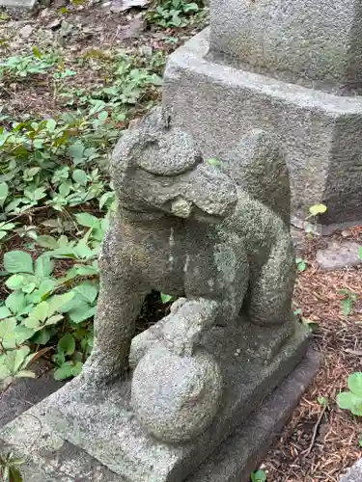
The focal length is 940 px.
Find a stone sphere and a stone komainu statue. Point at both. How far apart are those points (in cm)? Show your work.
Stone sphere: at (176, 393), depth ≈ 140.8 cm
Stone komainu statue: at (190, 255), depth ≈ 142.6 cm
Offset across the image ≈ 20.8 cm
Depth offset = 142.6 − 140.8 = 1.8 cm
Straight-line distance = √(offset across the image² + depth offset²) = √(20.8² + 1.8²) = 20.9 cm
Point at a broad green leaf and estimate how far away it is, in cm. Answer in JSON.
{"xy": [17, 261], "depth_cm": 194.0}
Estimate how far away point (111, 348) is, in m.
1.558
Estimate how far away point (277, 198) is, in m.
1.615
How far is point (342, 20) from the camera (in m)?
2.095
